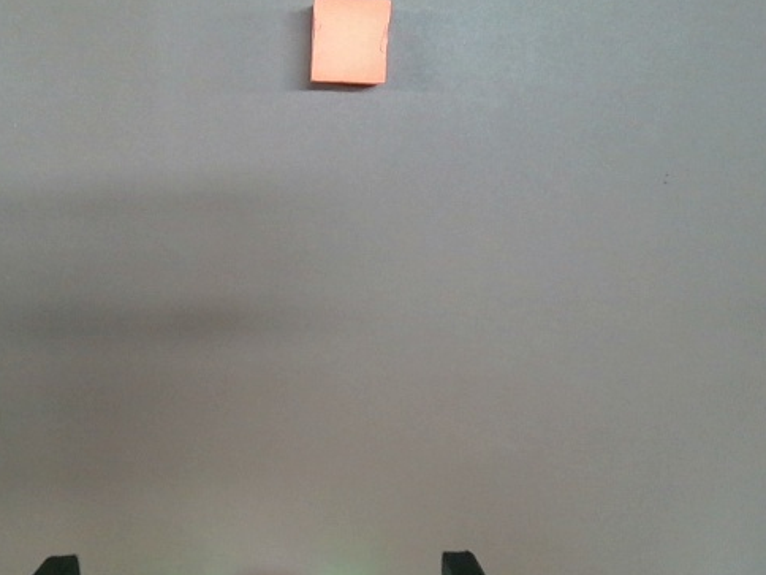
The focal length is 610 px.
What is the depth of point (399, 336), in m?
0.628
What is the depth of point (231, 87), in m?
0.545
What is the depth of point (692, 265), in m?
0.597
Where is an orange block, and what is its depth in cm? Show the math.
Pixel: (350, 26)
Edges: (312, 38), (386, 42)
Apparent size = sqrt((386 - 312)**2 + (42 - 38)**2) = 74 px
Real size ~ 6.2 cm
Distance from the camera = focal length * real size / apparent size = 610 * 6.2 / 74 = 51.1 cm
